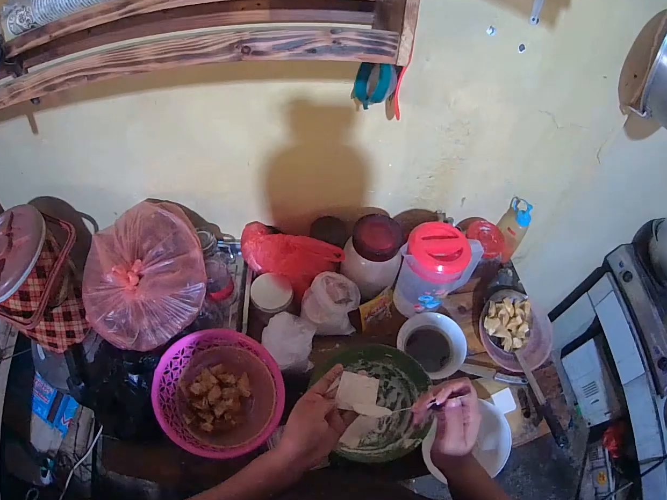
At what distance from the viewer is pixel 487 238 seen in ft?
2.555

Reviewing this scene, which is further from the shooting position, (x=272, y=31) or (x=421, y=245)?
(x=421, y=245)

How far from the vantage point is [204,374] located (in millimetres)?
635

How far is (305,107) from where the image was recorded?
21.95 inches

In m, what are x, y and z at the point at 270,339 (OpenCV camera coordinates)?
(-0.117, 0.167, 0.593)

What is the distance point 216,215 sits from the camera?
783mm

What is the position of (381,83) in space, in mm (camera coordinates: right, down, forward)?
(73, -250, 451)

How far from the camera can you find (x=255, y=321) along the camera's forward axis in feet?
2.379

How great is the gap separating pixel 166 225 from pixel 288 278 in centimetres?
29.4

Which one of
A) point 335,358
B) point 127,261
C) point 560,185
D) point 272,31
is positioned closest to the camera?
point 272,31

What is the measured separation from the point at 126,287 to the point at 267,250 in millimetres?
306

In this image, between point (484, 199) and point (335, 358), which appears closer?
point (335, 358)

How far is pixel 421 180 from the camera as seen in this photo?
717 millimetres

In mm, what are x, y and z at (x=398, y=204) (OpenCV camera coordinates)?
(153, -107, 772)

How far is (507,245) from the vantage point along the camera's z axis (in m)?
0.833

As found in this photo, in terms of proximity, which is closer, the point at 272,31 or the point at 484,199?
the point at 272,31

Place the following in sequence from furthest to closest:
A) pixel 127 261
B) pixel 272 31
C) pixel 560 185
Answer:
pixel 560 185, pixel 127 261, pixel 272 31

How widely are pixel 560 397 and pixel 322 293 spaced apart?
0.697 meters

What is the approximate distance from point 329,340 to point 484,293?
17.20 inches

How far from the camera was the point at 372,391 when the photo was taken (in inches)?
16.51

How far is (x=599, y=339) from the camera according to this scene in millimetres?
1193

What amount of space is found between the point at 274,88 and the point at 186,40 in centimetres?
26.5

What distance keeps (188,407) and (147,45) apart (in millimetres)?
635
